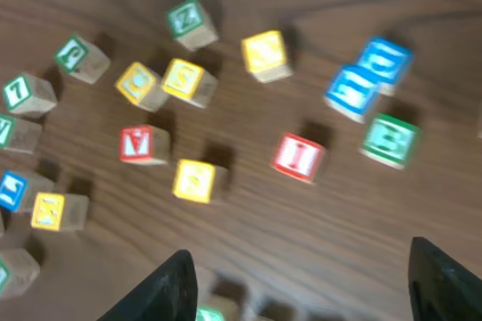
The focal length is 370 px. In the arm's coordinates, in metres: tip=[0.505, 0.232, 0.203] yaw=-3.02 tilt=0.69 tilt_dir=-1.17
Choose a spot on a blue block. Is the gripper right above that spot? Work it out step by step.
Blue block: pixel (13, 183)
Where the gripper would land: (350, 245)
Offset right in the picture ≈ -0.302 m
Offset up in the picture ≈ 0.051 m
Picture right, in the arm's axes = (cos(yaw), sin(yaw)) = (cos(-3.02), sin(-3.02)) = (-0.993, -0.121)
Picture up, in the arm's axes = (-sin(yaw), cos(yaw)) = (0.121, -0.993)
Move = offset right × picture right + offset up × picture up = -0.302 × (-0.993, -0.121) + 0.051 × (0.121, -0.993) = (0.306, -0.014) m
New position = tip + move = (0.505, 0.232) + (0.306, -0.014) = (0.811, 0.218) m
Distance to move = √(0.306² + (-0.014)²) = 0.306 m
Lined up (within 0.02 m)? 0.306 ≥ 0.02, so no
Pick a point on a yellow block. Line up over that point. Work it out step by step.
Yellow block: pixel (263, 47)
Where the gripper would land: (350, 245)
Offset right in the picture ≈ -0.062 m
Offset up in the picture ≈ 0.157 m
Picture right, in the arm's axes = (cos(yaw), sin(yaw)) = (cos(-3.02), sin(-3.02)) = (-0.993, -0.121)
Picture up, in the arm's axes = (-sin(yaw), cos(yaw)) = (0.121, -0.993)
Move = offset right × picture right + offset up × picture up = -0.062 × (-0.993, -0.121) + 0.157 × (0.121, -0.993) = (0.081, -0.148) m
New position = tip + move = (0.505, 0.232) + (0.081, -0.148) = (0.586, 0.084) m
Distance to move = √(0.081² + (-0.148)²) = 0.169 m
Lined up already (within 0.02 m)? 0.169 ≥ 0.02, so no
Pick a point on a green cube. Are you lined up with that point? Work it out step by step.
Green cube: pixel (392, 137)
Where the gripper would land: (350, 245)
Offset right in the picture ≈ 0.036 m
Offset up in the picture ≈ 0.077 m
Picture right, in the arm's axes = (cos(yaw), sin(yaw)) = (cos(-3.02), sin(-3.02)) = (-0.993, -0.121)
Picture up, in the arm's axes = (-sin(yaw), cos(yaw)) = (0.121, -0.993)
Move = offset right × picture right + offset up × picture up = 0.036 × (-0.993, -0.121) + 0.077 × (0.121, -0.993) = (-0.026, -0.081) m
New position = tip + move = (0.505, 0.232) + (-0.026, -0.081) = (0.479, 0.151) m
Distance to move = √((-0.026)² + (-0.081)²) = 0.085 m
Lined up (within 0.02 m)? 0.085 ≥ 0.02, so no
